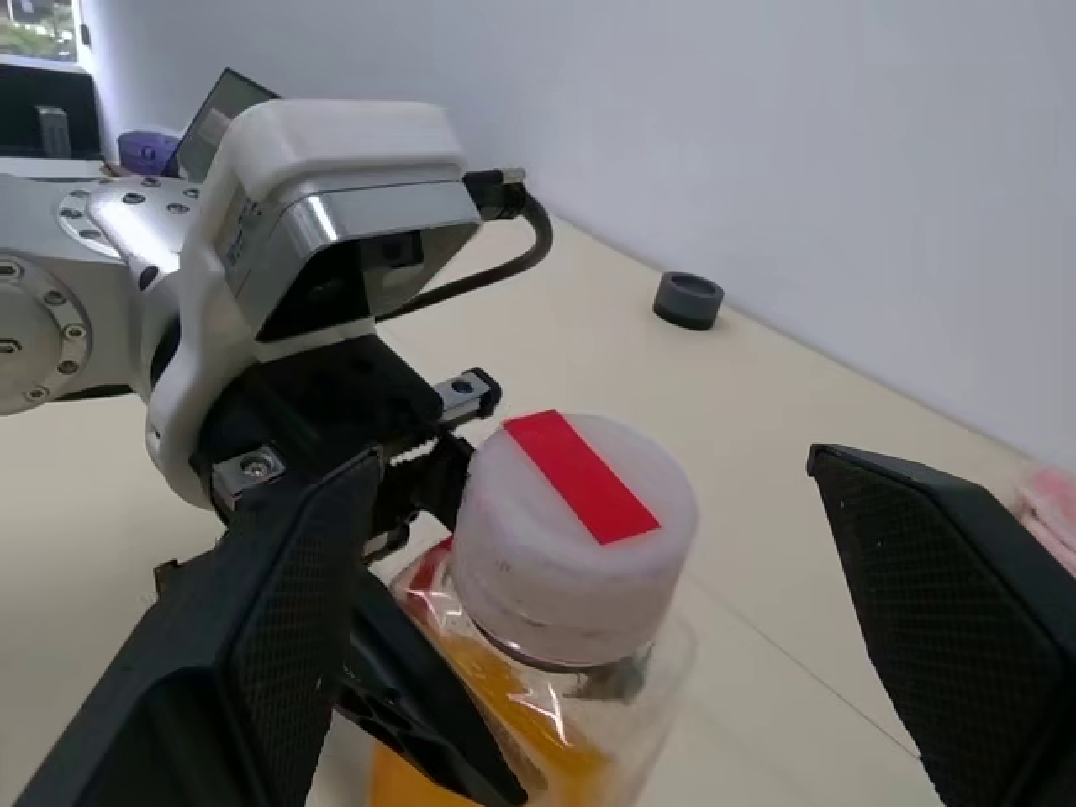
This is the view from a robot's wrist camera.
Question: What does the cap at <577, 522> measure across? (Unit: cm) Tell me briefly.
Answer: To fit around the cap at <577, 522>, the fingers should spread 3.7 centimetres.

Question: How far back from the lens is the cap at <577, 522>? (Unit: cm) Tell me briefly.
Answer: From the viewpoint of this photo, the cap at <577, 522> is 10.4 centimetres away.

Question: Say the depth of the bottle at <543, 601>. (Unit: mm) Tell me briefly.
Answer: The bottle at <543, 601> has a depth from the camera of 103 millimetres.

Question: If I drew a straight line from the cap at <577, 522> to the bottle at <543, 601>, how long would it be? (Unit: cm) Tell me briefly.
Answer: distance from the cap at <577, 522> to the bottle at <543, 601> is roughly 1.3 centimetres

